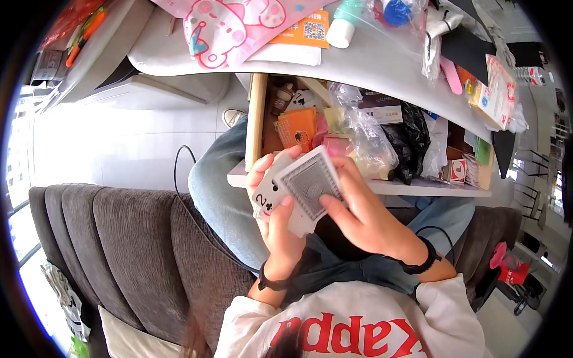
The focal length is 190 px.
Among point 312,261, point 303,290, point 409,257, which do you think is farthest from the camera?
point 303,290

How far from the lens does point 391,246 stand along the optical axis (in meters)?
0.176

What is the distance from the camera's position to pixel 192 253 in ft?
1.249

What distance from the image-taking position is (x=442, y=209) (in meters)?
0.369

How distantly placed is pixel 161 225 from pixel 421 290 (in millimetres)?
543

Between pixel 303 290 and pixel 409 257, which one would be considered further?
pixel 303 290

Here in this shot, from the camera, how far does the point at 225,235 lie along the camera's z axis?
0.301m

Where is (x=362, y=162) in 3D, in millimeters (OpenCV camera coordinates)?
(116, -26, 269)

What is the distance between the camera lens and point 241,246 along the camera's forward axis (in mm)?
307

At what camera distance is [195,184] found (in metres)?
0.283

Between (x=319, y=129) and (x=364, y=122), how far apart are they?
3.19 inches

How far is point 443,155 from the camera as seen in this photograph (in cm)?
29.7

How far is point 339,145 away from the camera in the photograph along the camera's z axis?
0.285 metres

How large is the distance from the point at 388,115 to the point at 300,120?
153 millimetres

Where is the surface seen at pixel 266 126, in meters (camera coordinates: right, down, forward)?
(-0.036, -0.094, 0.323)

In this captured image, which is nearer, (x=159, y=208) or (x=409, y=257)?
(x=409, y=257)

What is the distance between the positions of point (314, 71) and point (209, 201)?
0.240 m

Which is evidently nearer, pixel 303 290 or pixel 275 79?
pixel 275 79

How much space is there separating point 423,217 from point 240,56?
0.542 meters

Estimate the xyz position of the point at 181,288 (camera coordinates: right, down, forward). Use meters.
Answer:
(-0.296, 0.305, 0.396)

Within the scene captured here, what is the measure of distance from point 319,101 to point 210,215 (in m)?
0.274

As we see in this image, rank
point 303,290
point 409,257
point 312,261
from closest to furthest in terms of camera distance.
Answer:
point 409,257, point 312,261, point 303,290

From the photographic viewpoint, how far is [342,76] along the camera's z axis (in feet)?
0.582
